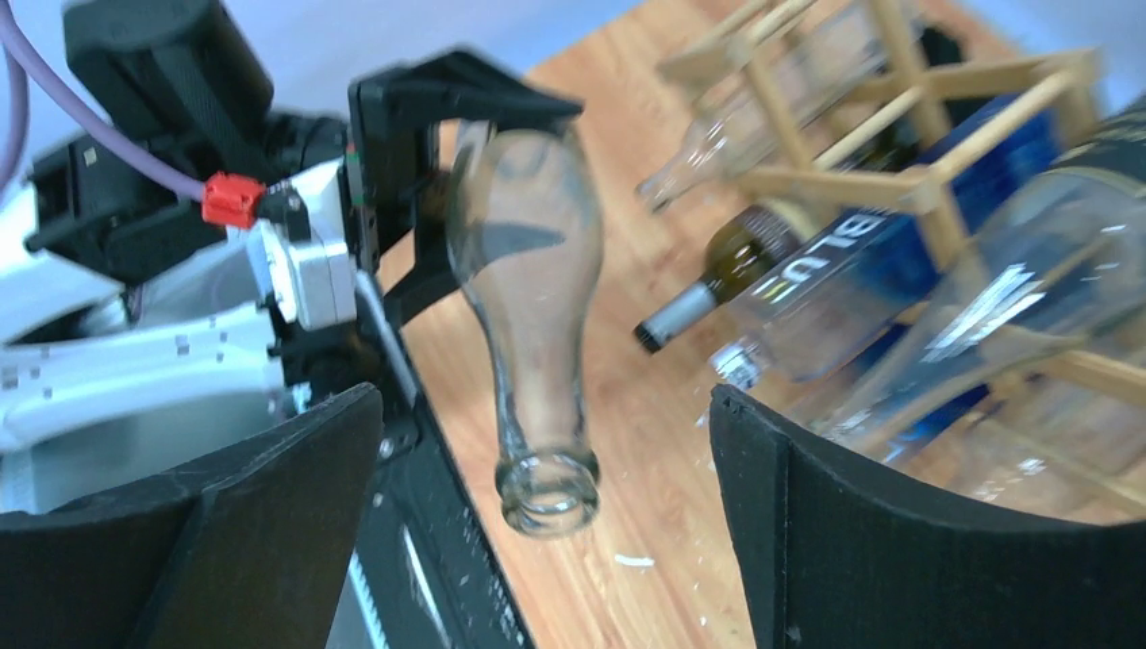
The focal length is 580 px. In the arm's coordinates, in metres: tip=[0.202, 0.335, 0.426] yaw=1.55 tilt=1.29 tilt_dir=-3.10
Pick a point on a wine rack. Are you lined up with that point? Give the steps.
Wine rack: at (1052, 80)
Going straight down, the gripper lands at: (654, 527)
Error right in the picture ≈ 0.254 m
Error up in the picture ≈ 0.215 m
Picture right, in the arm's axes = (cos(yaw), sin(yaw)) = (cos(1.55), sin(1.55)) = (0.021, 1.000)
Picture up, in the arm's axes = (-sin(yaw), cos(yaw)) = (-1.000, 0.021)
Move = error right · picture right + error up · picture up = 0.254 · (0.021, 1.000) + 0.215 · (-1.000, 0.021) = (-0.210, 0.259) m
Goal = tip + move = (0.202, 0.335) + (-0.210, 0.259) = (-0.008, 0.594) m
Length of the move = √((-0.210)² + 0.259²) = 0.333 m
Lined up (within 0.02 m)? 0.333 ≥ 0.02, so no
